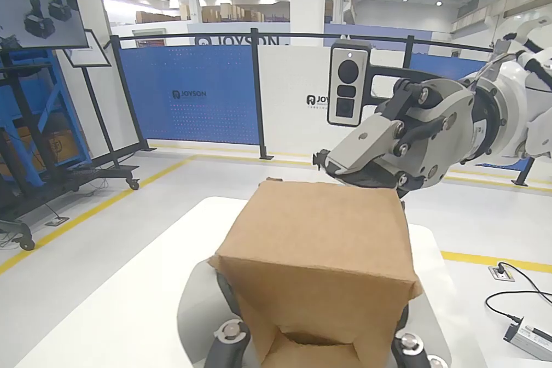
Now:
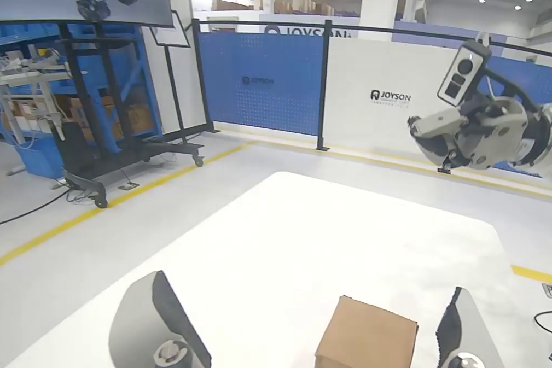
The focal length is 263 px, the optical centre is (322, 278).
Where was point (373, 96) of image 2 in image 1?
[310, 101]
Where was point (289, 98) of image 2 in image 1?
[224, 109]
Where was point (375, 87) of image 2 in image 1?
[310, 92]
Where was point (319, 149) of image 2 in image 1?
[262, 158]
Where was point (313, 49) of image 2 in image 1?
[242, 58]
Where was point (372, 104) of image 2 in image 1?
[309, 109]
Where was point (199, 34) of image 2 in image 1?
[120, 51]
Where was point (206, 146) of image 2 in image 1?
[141, 167]
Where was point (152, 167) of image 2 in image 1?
[82, 196]
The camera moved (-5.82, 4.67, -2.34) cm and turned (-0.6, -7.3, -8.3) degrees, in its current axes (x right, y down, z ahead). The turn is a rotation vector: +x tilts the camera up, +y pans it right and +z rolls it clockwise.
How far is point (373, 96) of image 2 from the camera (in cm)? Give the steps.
Same point in image 1: (310, 101)
Lens distortion: small
Without the rotation = (310, 101) rotated by (0.6, 7.3, 8.3) degrees = (370, 98)
Shift in x = 370 − 373 = -3 px, too small to triangulate
Depth ≈ 261.3 cm
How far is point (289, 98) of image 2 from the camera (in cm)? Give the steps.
Same point in image 1: (224, 109)
Lens distortion: small
Without the rotation = (224, 109) rotated by (0.6, 7.3, 8.3) degrees = (285, 101)
Shift in x = 285 − 289 = -4 px, too small to triangulate
Depth ≈ 286.7 cm
